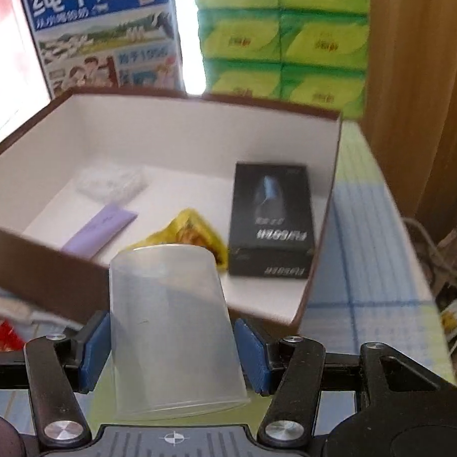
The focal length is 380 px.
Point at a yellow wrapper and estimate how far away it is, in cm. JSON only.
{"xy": [193, 233], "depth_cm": 38.2}
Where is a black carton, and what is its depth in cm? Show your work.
Position in the image: (271, 221)
Edges: (230, 220), (313, 222)
Apparent size = √((313 - 230)² + (222 - 220)²) = 83 px
Actual size ≈ 7.9 cm
Depth = focal length × actual size / apparent size = 380 × 7.9 / 83 = 36.2 cm
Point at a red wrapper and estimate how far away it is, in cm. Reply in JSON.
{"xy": [1, 331], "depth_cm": 33.0}
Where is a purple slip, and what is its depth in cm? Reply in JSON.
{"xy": [102, 231], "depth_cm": 40.8}
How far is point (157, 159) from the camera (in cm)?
49.0
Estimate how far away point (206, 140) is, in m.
0.434
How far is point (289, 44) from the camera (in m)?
0.490
